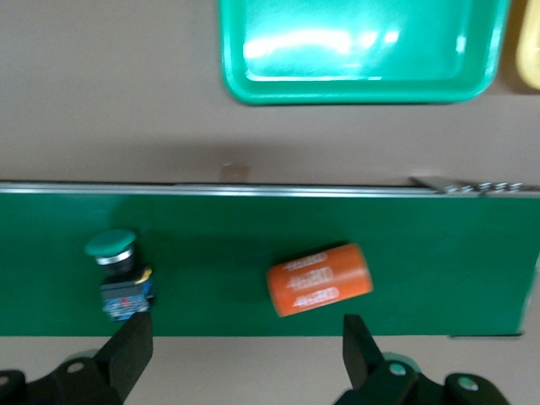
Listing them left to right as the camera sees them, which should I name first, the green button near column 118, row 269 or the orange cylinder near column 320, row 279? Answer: The green button.
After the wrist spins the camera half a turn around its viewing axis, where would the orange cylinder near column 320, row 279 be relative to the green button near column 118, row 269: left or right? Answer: Left.
